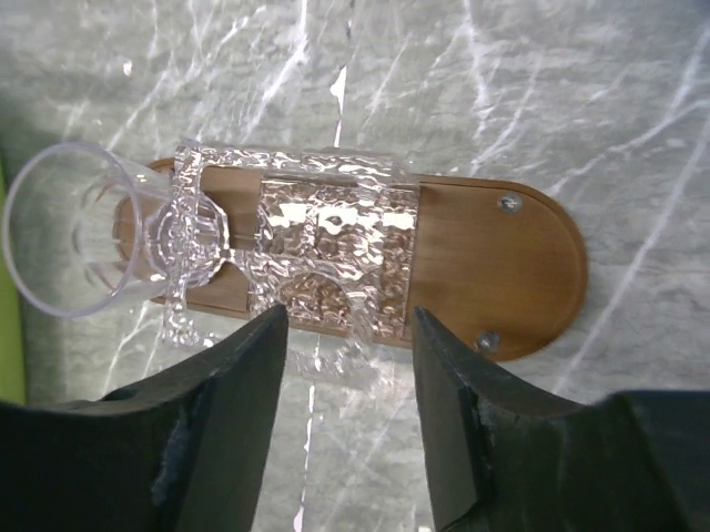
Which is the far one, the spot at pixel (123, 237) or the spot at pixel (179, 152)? The spot at pixel (123, 237)
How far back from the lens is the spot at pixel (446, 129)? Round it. 11 inches
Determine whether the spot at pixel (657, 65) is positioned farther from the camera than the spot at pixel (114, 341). No
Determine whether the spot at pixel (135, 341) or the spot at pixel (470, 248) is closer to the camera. The spot at pixel (470, 248)
